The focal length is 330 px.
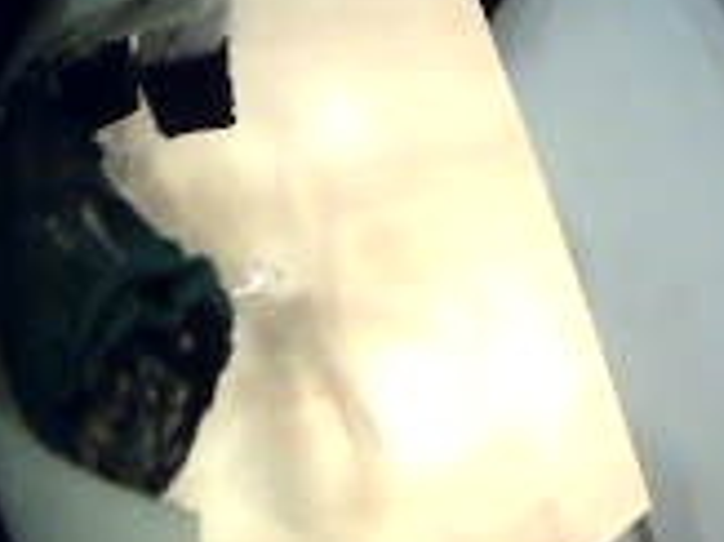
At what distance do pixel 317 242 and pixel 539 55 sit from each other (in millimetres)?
1008

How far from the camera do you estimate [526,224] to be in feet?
0.968

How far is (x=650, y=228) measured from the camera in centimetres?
55.6

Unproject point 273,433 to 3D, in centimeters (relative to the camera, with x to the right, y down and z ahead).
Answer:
(-7.6, 11.4, 25.5)

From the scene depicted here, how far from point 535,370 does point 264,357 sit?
225mm

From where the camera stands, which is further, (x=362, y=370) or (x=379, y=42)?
(x=379, y=42)

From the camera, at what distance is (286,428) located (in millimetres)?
256

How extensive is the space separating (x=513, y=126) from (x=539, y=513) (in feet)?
1.295

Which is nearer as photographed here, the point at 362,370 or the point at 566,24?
the point at 362,370

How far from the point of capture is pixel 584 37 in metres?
0.653

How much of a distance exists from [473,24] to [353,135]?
8.84 inches

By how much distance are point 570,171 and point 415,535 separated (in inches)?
37.02

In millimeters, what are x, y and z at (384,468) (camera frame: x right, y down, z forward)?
(4, 150, 247)

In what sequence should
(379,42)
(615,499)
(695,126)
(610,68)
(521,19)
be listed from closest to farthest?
1. (615,499)
2. (379,42)
3. (695,126)
4. (610,68)
5. (521,19)

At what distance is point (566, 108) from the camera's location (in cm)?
77.6

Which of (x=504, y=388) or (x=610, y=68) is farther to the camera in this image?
(x=610, y=68)

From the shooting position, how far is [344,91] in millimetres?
322

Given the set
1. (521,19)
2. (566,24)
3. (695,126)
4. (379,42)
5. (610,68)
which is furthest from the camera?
(521,19)

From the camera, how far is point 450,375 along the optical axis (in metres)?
0.263

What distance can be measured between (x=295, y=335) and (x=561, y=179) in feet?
2.963

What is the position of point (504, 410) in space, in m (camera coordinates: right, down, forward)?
(0.110, 0.121, 0.255)

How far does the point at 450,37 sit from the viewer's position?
346 mm

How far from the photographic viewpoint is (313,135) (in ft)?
1.016
